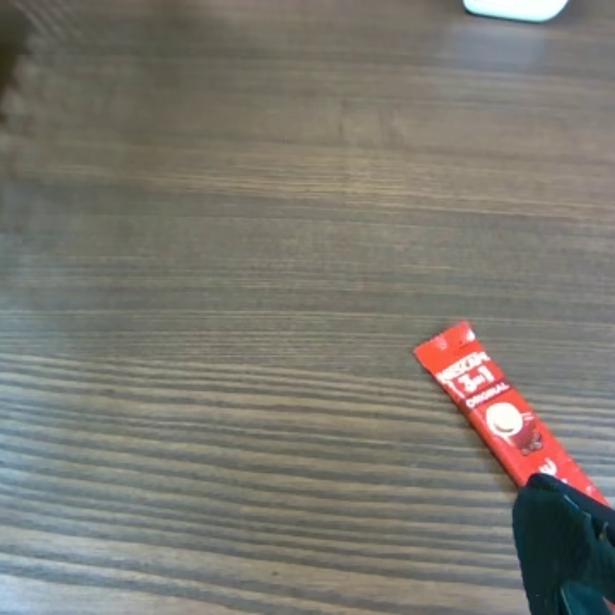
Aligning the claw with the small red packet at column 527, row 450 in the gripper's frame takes 5.3 inches to the right and 4.0 inches down.
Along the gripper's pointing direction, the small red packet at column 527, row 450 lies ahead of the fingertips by 5.3 inches.
